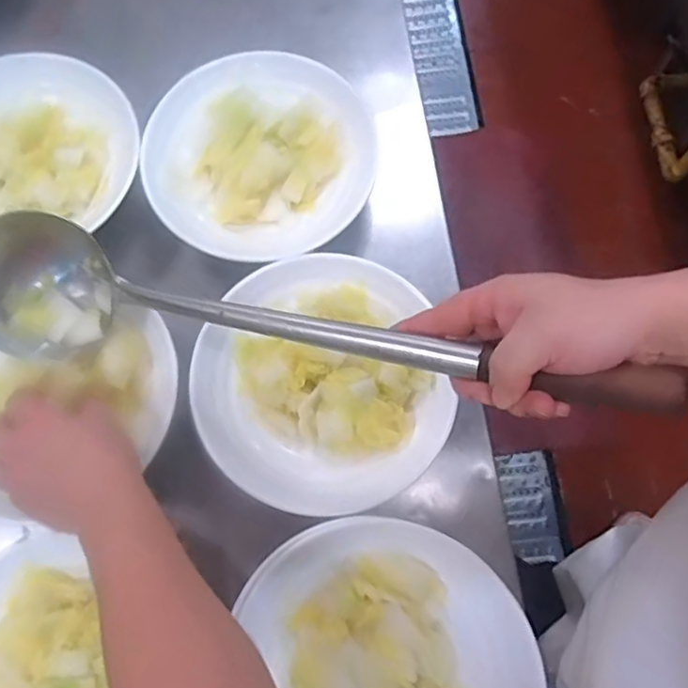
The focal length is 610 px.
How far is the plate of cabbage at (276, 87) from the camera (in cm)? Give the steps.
Edges: (139, 156), (378, 156)
True span ≈ 23.5 cm
Span in the image = 378 - 139 = 239 px
Depth = focal length × true span / span in the image = 610 × 23.5 / 239 = 60.0 cm
